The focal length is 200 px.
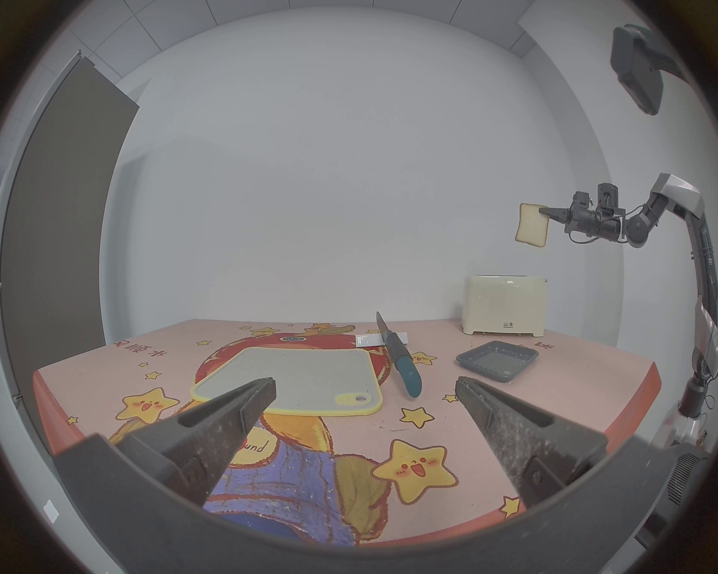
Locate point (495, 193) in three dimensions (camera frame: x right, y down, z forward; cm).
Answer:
(56.2, -39.8, 66.9)

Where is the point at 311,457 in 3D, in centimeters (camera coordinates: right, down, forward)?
(-4.3, 14.4, 13.0)

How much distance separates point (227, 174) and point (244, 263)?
0.355 metres

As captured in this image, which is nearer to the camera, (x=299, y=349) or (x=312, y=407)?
(x=312, y=407)

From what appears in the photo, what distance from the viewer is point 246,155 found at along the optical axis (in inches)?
22.67

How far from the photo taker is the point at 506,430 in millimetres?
50

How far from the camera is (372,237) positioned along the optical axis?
63.9 centimetres

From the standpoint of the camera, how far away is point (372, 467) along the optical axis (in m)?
0.123

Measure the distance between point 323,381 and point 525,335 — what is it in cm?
52.2

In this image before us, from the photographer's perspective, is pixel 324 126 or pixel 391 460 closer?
pixel 391 460

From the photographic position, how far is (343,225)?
2.060 ft

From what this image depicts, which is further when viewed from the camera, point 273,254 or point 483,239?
point 483,239

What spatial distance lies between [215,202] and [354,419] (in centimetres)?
80.0

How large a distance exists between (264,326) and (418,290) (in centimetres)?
51.7

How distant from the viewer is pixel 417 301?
662 millimetres

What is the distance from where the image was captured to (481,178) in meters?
0.661

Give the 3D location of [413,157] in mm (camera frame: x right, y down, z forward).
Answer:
(194, -497, 638)

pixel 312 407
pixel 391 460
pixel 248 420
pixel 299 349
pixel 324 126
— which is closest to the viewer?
pixel 248 420

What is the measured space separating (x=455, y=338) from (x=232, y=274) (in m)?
0.716

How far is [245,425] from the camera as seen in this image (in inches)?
2.70

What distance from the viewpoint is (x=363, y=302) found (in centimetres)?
64.5

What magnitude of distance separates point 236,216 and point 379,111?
688 mm

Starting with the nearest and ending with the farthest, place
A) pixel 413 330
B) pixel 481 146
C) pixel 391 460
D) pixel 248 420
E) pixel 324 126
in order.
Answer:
1. pixel 248 420
2. pixel 391 460
3. pixel 413 330
4. pixel 324 126
5. pixel 481 146
